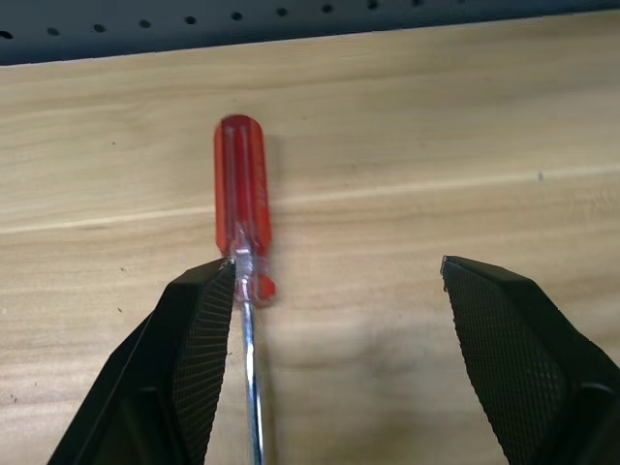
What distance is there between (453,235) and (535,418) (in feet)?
0.372

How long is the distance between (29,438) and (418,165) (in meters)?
0.199

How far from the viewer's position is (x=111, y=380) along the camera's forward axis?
6.1cm

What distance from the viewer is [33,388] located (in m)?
0.151

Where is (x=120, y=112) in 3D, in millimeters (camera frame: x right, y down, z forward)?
(-100, -65, 201)

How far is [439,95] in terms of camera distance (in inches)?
7.78

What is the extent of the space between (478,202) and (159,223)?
14.8cm

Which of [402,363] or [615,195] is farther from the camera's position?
[615,195]

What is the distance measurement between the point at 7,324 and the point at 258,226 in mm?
115

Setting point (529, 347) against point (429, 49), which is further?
point (429, 49)

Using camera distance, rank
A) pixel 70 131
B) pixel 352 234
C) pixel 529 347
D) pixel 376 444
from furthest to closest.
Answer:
pixel 70 131, pixel 352 234, pixel 376 444, pixel 529 347

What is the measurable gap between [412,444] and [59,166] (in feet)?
0.672

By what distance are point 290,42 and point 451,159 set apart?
4.39 inches

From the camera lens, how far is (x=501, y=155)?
18.4cm

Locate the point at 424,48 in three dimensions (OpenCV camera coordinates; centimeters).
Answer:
(6.4, -10.3, 20.9)

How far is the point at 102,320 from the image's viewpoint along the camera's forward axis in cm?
16.0

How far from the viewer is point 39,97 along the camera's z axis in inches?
8.12

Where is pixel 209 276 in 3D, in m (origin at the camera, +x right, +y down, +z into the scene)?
(-0.022, 0.009, 0.084)

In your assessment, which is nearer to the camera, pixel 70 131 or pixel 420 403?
pixel 420 403

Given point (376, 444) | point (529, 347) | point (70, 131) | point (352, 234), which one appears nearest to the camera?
point (529, 347)

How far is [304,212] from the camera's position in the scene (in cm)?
17.7

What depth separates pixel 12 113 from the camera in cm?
20.3

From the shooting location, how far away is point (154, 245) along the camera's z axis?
173 millimetres
